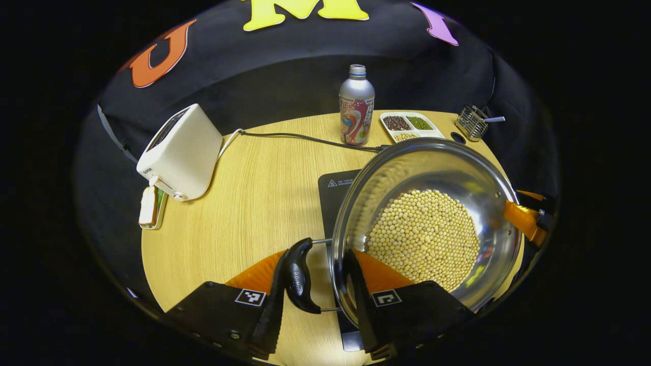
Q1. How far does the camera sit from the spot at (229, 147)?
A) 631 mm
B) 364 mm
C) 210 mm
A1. B

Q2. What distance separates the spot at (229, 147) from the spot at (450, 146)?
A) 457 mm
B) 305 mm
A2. A

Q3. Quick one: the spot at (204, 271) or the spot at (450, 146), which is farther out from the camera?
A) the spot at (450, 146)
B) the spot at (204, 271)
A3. B

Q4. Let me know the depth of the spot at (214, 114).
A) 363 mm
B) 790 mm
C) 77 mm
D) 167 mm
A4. A

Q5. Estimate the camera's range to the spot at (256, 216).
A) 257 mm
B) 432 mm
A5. A

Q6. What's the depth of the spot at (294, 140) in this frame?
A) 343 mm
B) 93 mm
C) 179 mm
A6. A

